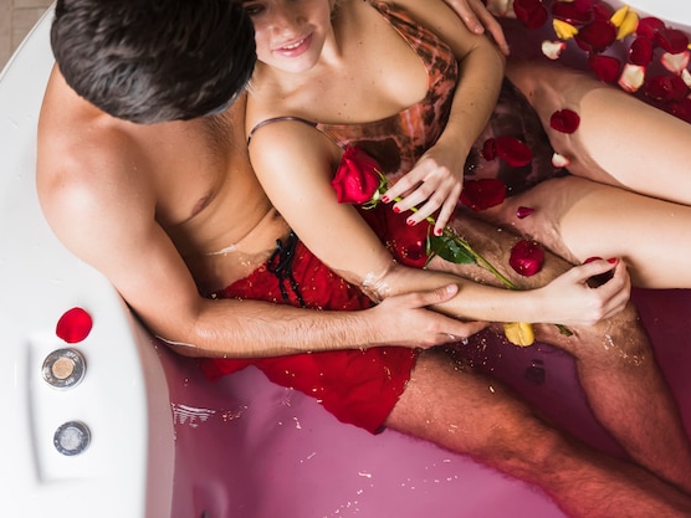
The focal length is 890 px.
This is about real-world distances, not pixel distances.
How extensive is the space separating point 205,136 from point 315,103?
19 centimetres

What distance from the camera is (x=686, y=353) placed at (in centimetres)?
163

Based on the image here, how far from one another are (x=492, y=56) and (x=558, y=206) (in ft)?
0.97

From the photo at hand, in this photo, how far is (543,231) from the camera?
1.58 m

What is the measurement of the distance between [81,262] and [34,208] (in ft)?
0.41

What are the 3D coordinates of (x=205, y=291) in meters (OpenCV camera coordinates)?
(-0.24, 0.06, 1.54)

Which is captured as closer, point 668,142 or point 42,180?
point 42,180

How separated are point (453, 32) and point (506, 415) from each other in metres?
0.68

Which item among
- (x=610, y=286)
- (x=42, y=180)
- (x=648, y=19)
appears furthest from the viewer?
(x=648, y=19)

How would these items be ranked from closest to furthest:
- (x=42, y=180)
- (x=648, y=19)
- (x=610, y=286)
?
1. (x=42, y=180)
2. (x=610, y=286)
3. (x=648, y=19)

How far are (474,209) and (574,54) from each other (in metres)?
0.46

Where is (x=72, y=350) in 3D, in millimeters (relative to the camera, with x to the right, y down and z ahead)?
(-412, 139, 1344)

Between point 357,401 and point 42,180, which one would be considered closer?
point 42,180

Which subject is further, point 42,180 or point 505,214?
point 505,214

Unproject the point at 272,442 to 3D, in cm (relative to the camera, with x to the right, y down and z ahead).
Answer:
(-13, 33, 159)

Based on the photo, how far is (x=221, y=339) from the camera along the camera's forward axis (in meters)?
1.45

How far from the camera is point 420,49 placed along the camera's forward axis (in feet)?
4.91

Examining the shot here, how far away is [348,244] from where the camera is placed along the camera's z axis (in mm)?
1398

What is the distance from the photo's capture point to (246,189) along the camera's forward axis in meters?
1.45

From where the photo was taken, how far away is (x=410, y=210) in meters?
1.58

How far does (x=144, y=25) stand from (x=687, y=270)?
0.96 m

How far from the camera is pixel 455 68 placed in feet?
5.07

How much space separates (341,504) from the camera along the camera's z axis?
5.06 ft
